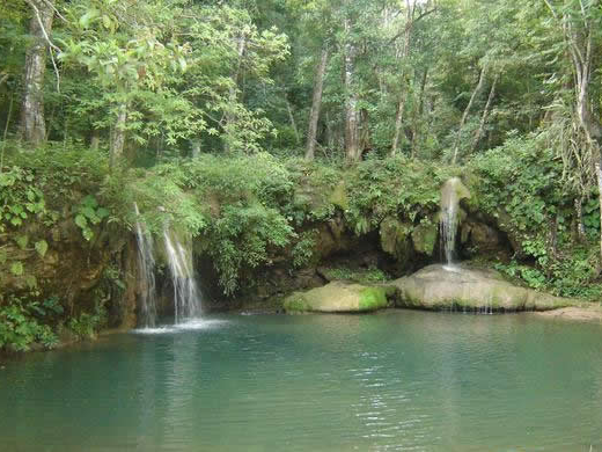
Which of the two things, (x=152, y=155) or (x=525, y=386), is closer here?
(x=525, y=386)

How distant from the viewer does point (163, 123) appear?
538 inches

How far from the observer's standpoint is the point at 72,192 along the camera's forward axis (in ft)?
33.6

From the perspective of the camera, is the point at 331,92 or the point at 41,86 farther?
the point at 331,92

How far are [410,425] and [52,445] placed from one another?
146 inches

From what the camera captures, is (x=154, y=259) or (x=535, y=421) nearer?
(x=535, y=421)

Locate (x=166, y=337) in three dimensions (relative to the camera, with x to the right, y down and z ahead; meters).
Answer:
(-2.79, 2.31, 11.24)

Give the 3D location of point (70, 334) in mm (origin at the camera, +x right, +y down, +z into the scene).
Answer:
(-4441, 2081, 10458)

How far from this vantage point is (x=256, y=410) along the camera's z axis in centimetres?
650

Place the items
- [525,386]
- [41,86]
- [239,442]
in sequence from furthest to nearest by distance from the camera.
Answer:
[41,86], [525,386], [239,442]

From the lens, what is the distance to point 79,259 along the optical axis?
1054 cm

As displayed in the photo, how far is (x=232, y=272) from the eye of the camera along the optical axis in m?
15.0

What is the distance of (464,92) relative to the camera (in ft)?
77.9

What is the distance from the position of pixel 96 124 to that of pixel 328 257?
26.9 feet

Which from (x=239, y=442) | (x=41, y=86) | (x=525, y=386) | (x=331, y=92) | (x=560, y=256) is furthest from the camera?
(x=331, y=92)

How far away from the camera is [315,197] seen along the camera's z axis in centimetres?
1683

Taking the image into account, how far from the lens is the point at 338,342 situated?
10.8 m

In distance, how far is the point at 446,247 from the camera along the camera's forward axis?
17.2 m

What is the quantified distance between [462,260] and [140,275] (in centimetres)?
1032

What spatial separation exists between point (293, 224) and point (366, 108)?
481cm

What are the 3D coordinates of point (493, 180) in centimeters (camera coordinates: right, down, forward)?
(622, -148, 1761)

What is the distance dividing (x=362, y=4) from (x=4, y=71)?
10.4m

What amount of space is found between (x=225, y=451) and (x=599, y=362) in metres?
6.72
